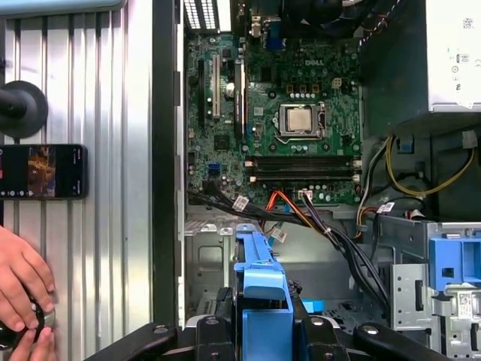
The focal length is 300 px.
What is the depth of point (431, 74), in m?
0.279
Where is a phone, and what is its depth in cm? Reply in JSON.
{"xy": [43, 172], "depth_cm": 41.7}
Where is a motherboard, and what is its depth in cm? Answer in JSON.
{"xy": [274, 120], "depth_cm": 41.4}
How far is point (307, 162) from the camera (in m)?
0.410
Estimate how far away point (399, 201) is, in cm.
41.7
